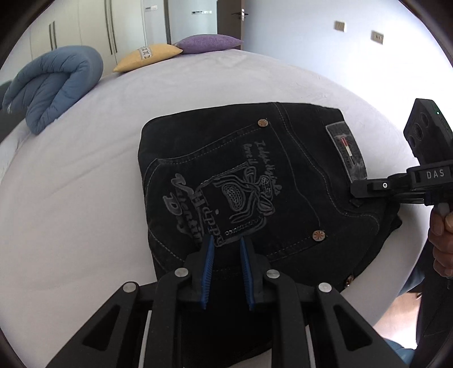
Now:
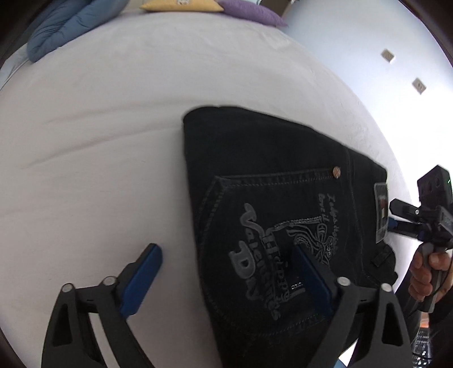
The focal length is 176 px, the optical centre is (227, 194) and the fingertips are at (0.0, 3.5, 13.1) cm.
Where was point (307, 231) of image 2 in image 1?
[235, 178]
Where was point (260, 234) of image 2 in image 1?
[188, 193]
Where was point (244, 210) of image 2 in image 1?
[174, 177]
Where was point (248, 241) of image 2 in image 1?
[177, 196]
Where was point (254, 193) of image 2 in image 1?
[183, 167]
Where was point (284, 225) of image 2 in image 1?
[210, 181]
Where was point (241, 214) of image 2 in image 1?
[171, 179]
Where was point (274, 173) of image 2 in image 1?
[200, 148]
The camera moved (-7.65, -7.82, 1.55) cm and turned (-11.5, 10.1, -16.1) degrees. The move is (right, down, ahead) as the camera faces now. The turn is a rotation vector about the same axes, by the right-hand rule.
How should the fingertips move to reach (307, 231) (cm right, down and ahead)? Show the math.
Same point in image 1: (235, 178)
Lens distortion: small
With the camera's turn undone = (235, 178) rotated by (11.5, -10.1, 16.1) degrees = (213, 140)
Shift in x = 213 - 307 = -94 px
Pixels from centre = 213 - 227 = -14 px
Depth = (focal length * move right - pixels from centre * move ahead) / shift = (176 * (-7.65) - (-14) * 1.55) / (-94) = (-1346.4 - (-21.7)) / (-94) = -1324.7 / (-94) = 14.1 cm
Right of the camera ~ 7.1 cm
Down from the camera ~ 3.2 cm
From the fingertips = (right, down, depth) - fingertips = (7.1, 3.2, 14.1) - (0.0, 3.5, 13.1) = (7.1, -0.3, 1.0) cm
Would the fingertips close on that exact spot? no
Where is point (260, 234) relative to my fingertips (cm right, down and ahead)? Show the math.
Same point in image 1: (188, 193)
Lens distortion: small
With the camera's turn undone = (188, 193) rotated by (11.5, -10.1, 16.1) degrees = (160, 140)
Shift in x = 160 - 260 = -100 px
Pixels from centre = 160 - 227 = -67 px
Depth = (focal length * move right - pixels from centre * move ahead) / shift = (176 * (-7.65) - (-67) * 1.55) / (-100) = (-1346.4 - (-103.85)) / (-100) = -1242.55 / (-100) = 12.4 cm
Right of the camera ~ 2.4 cm
Down from the camera ~ 3.0 cm
From the fingertips = (right, down, depth) - fingertips = (2.4, 3.0, 12.4) - (0.0, 3.5, 13.1) = (2.4, -0.5, -0.7) cm
Would the fingertips close on that exact spot? maybe
